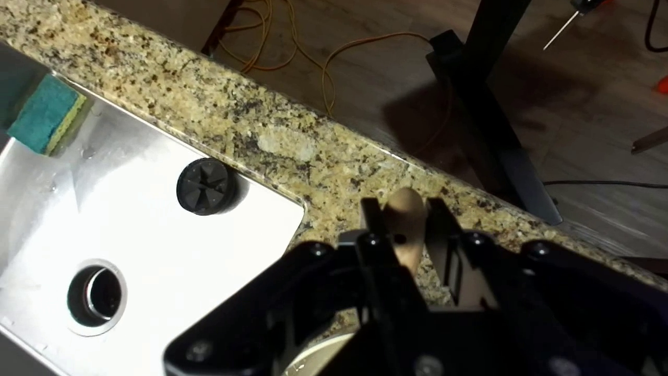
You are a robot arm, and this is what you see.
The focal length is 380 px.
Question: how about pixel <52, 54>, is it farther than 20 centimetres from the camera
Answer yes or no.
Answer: Yes.

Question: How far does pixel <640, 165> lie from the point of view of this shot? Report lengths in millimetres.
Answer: About 1154 millimetres.

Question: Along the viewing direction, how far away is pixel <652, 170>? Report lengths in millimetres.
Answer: It's roughly 1148 millimetres from the lens.

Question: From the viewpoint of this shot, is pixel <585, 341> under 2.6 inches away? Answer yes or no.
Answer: No.

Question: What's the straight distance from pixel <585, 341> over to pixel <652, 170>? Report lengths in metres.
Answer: Roughly 1.363 metres in a straight line.

